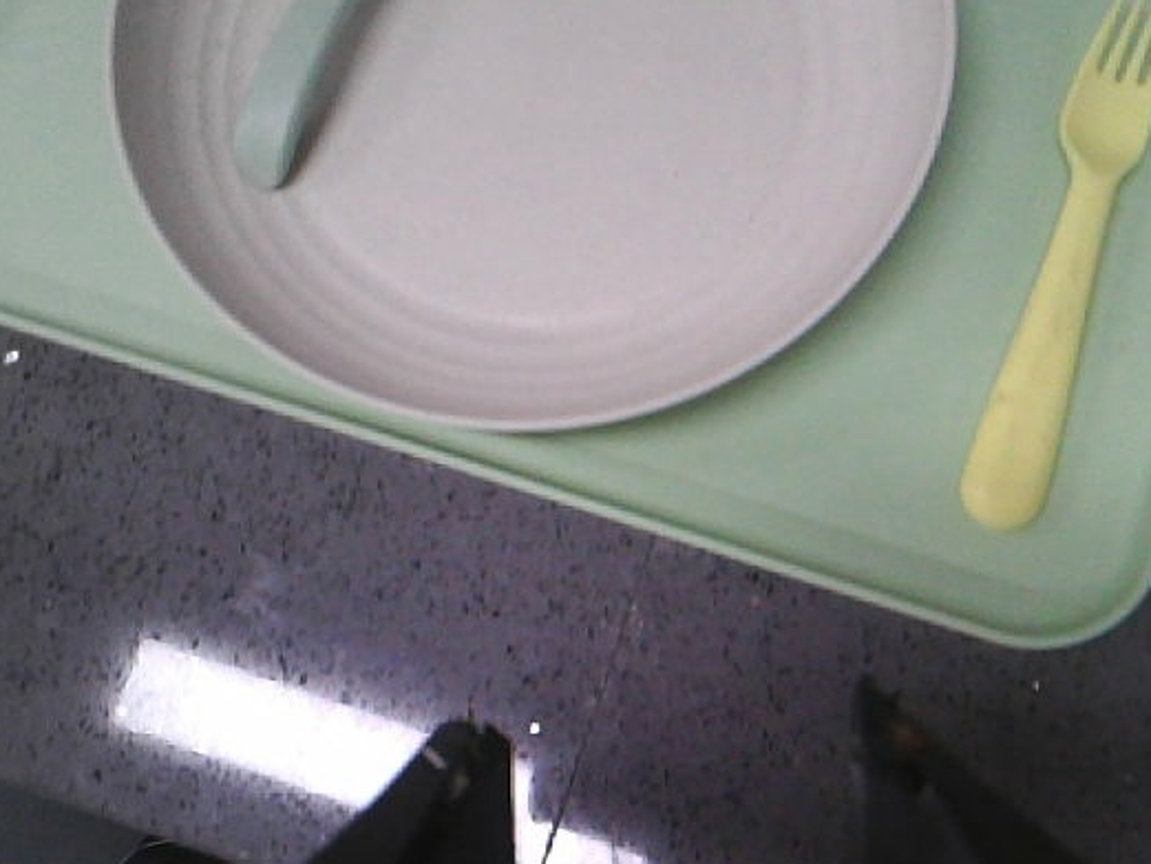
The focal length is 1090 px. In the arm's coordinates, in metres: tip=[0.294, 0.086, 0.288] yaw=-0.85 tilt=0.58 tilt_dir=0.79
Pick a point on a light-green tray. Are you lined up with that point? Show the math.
Light-green tray: pixel (816, 471)
Spot straight below the gripper: (710, 760)
Error right in the image ≈ 0.031 m
Error up in the image ≈ 0.076 m
Image right, in the arm's axes = (cos(yaw), sin(yaw)) = (cos(-0.85), sin(-0.85)) = (0.660, -0.751)
Image up, in the arm's axes = (-sin(yaw), cos(yaw)) = (0.751, 0.660)
Move = error right · image right + error up · image up = 0.031 · (0.660, -0.751) + 0.076 · (0.751, 0.660) = (0.078, 0.027) m
Goal = tip + move = (0.294, 0.086) + (0.078, 0.027) = (0.372, 0.113) m
Distance to move = √(0.078² + 0.027²) = 0.083 m
Lined up (within 0.02 m)? 0.083 ≥ 0.02, so no
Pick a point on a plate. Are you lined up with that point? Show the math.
Plate: pixel (568, 206)
Spot straight below the gripper: (710, 760)
Error right in the image ≈ -0.036 m
Error up in the image ≈ 0.155 m
Image right, in the arm's axes = (cos(yaw), sin(yaw)) = (cos(-0.85), sin(-0.85)) = (0.660, -0.751)
Image up, in the arm's axes = (-sin(yaw), cos(yaw)) = (0.751, 0.660)
Move = error right · image right + error up · image up = -0.036 · (0.660, -0.751) + 0.155 · (0.751, 0.660) = (0.093, 0.129) m
Goal = tip + move = (0.294, 0.086) + (0.093, 0.129) = (0.387, 0.215) m
Distance to move = √(0.093² + 0.129²) = 0.159 m
Lined up (within 0.02 m)? 0.159 ≥ 0.02, so no
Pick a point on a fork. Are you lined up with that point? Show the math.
Fork: pixel (1114, 96)
Spot straight below the gripper: (710, 760)
Error right in the image ≈ 0.119 m
Error up in the image ≈ 0.180 m
Image right, in the arm's axes = (cos(yaw), sin(yaw)) = (cos(-0.85), sin(-0.85)) = (0.660, -0.751)
Image up, in the arm's axes = (-sin(yaw), cos(yaw)) = (0.751, 0.660)
Move = error right · image right + error up · image up = 0.119 · (0.660, -0.751) + 0.180 · (0.751, 0.660) = (0.214, 0.029) m
Goal = tip + move = (0.294, 0.086) + (0.214, 0.029) = (0.508, 0.115) m
Distance to move = √(0.214² + 0.029²) = 0.216 m
Lined up (within 0.02 m)? 0.216 ≥ 0.02, so no
